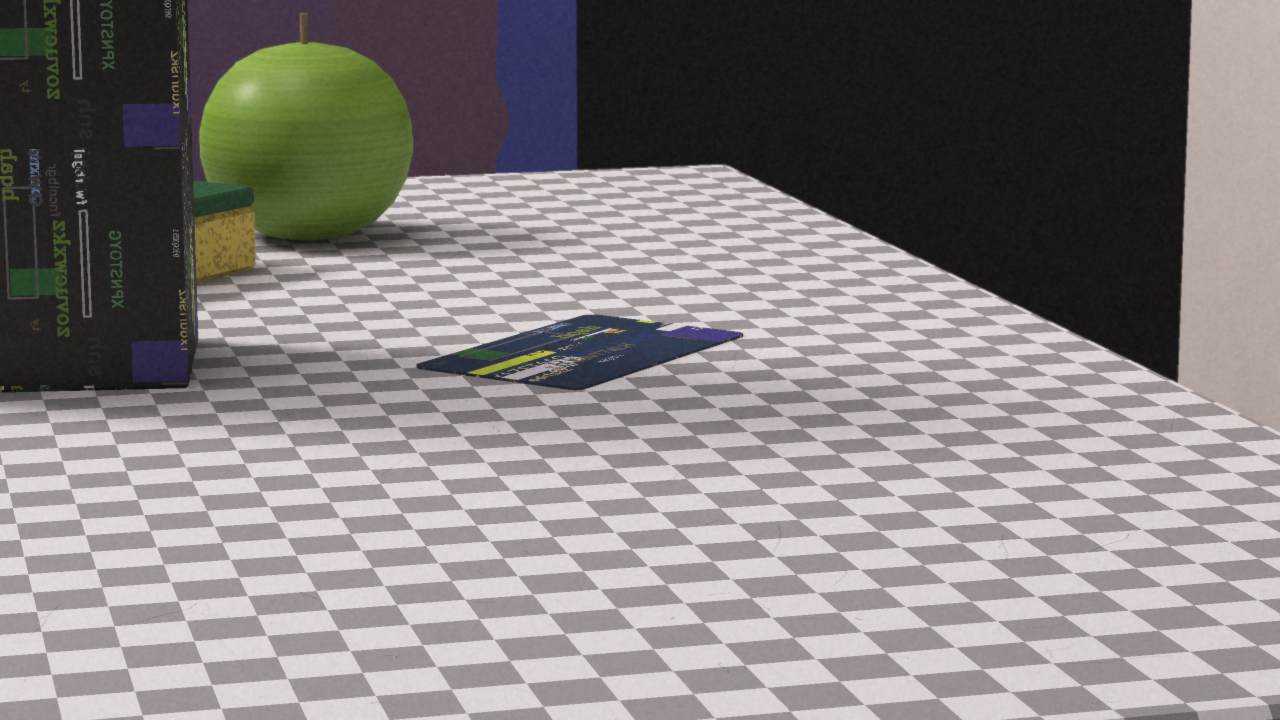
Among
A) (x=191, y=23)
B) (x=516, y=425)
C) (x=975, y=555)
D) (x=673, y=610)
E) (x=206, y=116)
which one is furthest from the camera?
(x=191, y=23)

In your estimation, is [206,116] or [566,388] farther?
[206,116]

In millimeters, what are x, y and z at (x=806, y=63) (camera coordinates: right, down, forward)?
(248, -442, 4436)

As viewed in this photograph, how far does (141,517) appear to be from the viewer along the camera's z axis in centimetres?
64.8

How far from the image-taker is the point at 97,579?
600 mm

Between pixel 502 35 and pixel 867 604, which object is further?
pixel 502 35

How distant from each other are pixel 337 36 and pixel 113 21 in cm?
67.6

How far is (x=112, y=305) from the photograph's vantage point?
0.768m

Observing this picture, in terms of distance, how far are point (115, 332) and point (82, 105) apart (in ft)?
0.194

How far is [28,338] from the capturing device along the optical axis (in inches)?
30.22

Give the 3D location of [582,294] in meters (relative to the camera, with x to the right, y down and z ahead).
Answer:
(-0.017, -0.020, 0.904)

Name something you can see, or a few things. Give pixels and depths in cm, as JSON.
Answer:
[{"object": "card", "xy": [580, 351], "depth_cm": 81.7}]

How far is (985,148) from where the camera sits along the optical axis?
4.313 metres

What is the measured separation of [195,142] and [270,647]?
34.98 inches

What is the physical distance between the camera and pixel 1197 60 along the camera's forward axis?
1.224 metres

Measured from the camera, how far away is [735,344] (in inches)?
32.67

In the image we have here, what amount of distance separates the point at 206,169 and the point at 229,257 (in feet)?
0.214

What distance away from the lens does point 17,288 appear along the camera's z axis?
0.765 meters
